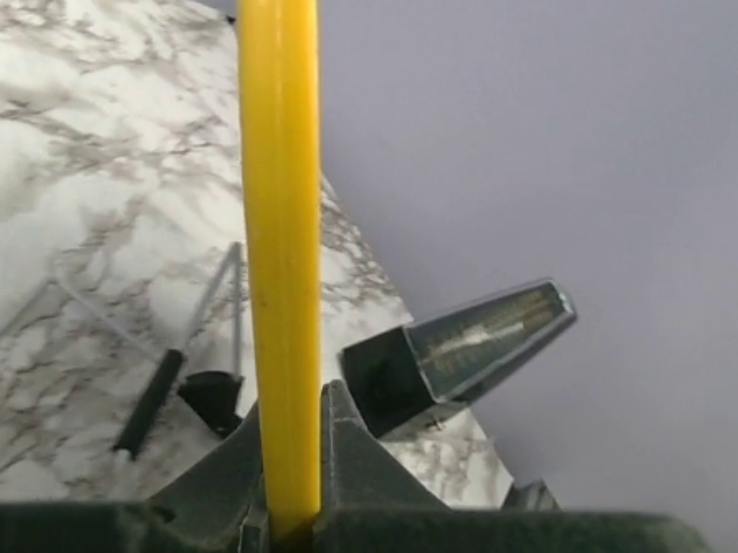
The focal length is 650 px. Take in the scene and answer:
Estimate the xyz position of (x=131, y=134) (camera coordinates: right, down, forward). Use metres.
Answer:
(-0.199, -0.118, 0.539)

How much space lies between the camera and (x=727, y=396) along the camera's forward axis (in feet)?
2.434

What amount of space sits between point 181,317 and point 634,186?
53.9cm

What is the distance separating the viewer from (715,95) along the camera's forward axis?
71.2 centimetres

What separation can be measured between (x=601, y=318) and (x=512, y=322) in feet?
0.879

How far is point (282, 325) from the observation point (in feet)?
0.220

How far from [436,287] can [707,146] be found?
0.344 metres

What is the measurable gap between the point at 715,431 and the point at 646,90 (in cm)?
39.4

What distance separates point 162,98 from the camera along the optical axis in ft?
2.012

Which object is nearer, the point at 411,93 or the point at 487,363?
the point at 487,363

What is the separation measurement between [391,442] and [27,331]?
357 mm

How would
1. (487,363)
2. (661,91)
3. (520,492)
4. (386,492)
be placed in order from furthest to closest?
(520,492)
(661,91)
(487,363)
(386,492)

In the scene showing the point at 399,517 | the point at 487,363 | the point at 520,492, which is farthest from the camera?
the point at 520,492

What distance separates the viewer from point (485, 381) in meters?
0.575

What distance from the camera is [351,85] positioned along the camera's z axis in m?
0.864

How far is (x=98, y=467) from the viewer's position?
1.111 feet

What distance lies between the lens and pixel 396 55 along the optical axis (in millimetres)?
838

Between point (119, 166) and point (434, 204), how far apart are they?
438 mm

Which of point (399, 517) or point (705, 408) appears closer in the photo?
point (399, 517)

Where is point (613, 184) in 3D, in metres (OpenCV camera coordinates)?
(0.279, -0.104, 0.760)

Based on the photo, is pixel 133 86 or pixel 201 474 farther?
pixel 133 86

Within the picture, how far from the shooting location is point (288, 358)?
6.9 cm

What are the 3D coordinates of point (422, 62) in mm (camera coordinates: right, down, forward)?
(66, -266, 826)
